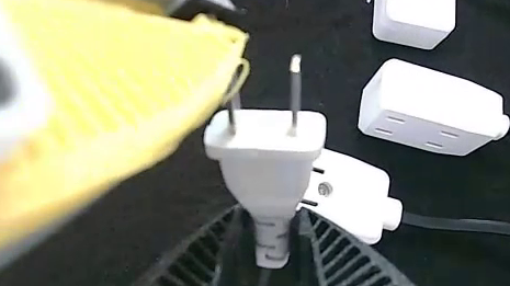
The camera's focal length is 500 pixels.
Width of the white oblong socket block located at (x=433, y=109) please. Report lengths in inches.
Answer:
Best guess: 1.2 inches.
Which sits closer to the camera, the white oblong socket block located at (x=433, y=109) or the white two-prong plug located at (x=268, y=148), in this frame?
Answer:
The white two-prong plug is closer to the camera.
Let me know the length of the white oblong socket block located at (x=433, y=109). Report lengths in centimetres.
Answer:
5.7 centimetres or so.
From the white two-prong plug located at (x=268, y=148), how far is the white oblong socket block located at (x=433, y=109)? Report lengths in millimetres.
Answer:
Just about 93 millimetres.
